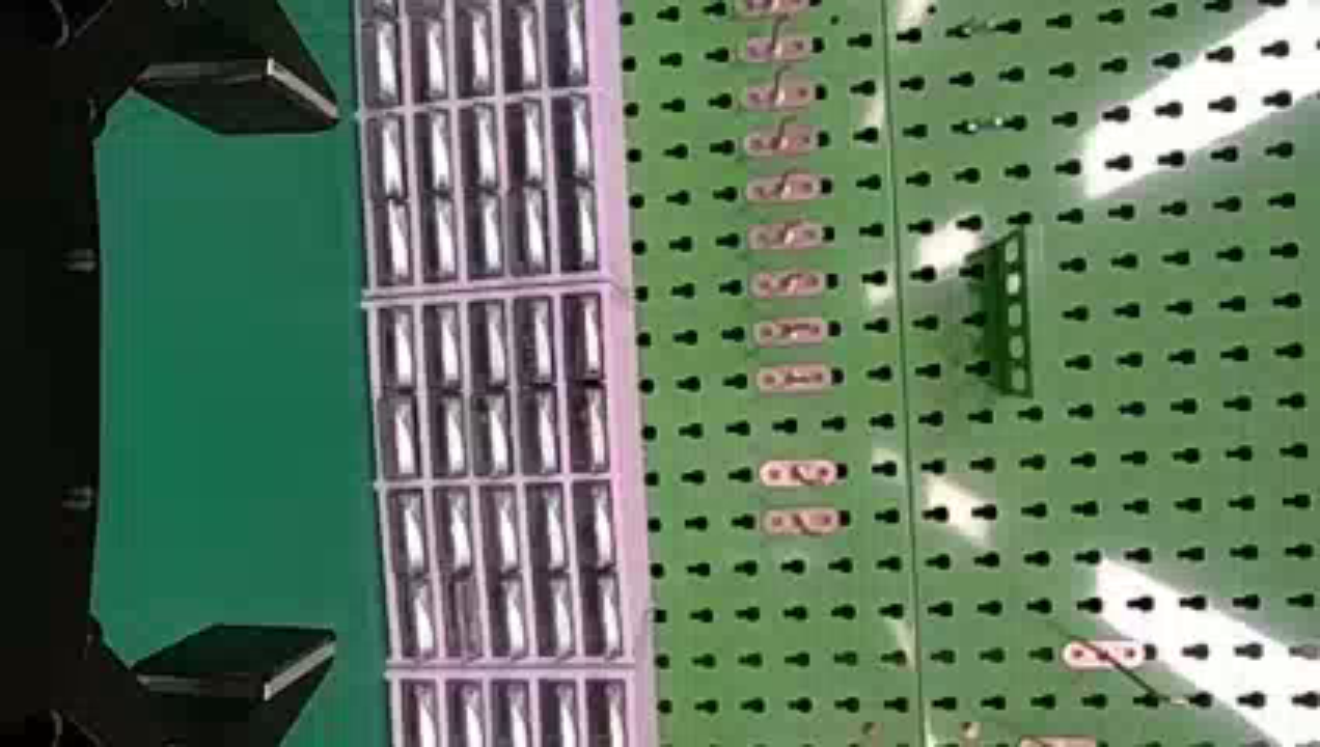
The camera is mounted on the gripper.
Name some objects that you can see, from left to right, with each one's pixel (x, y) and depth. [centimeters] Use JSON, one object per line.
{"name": "shiny metal part", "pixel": [396, 325], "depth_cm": 59.5}
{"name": "shiny metal part", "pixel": [409, 524], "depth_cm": 59.6}
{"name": "shiny metal part", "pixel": [434, 42], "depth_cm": 58.7}
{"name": "shiny metal part", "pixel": [437, 144], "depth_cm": 59.1}
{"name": "shiny metal part", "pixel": [449, 446], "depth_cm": 59.0}
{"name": "shiny metal part", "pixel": [459, 533], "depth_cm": 59.1}
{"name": "shiny metal part", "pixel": [490, 259], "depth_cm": 58.6}
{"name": "shiny metal part", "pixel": [512, 589], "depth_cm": 58.7}
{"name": "shiny metal part", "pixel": [537, 253], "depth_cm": 57.7}
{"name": "shiny metal part", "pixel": [561, 614], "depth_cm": 58.4}
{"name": "shiny metal part", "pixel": [580, 116], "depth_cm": 57.5}
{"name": "shiny metal part", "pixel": [599, 496], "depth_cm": 57.7}
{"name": "shiny metal part", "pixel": [608, 586], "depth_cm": 57.4}
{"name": "shiny metal part", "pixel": [770, 284], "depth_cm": 71.1}
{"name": "shiny metal part", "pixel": [776, 474], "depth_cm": 71.1}
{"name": "shiny metal part", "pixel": [779, 234], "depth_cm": 71.0}
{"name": "shiny metal part", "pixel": [792, 378], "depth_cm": 70.8}
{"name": "shiny metal part", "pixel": [792, 185], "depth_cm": 70.8}
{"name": "shiny metal part", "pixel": [798, 331], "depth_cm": 70.6}
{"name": "green perforated board", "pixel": [979, 415], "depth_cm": 69.4}

